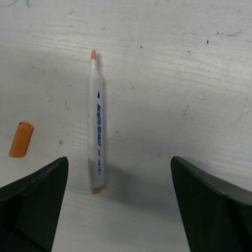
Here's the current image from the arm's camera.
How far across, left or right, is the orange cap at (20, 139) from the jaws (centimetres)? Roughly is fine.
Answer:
Just about 9 centimetres left.
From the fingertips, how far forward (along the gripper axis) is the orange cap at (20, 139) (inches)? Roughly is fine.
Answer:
1 inch more.
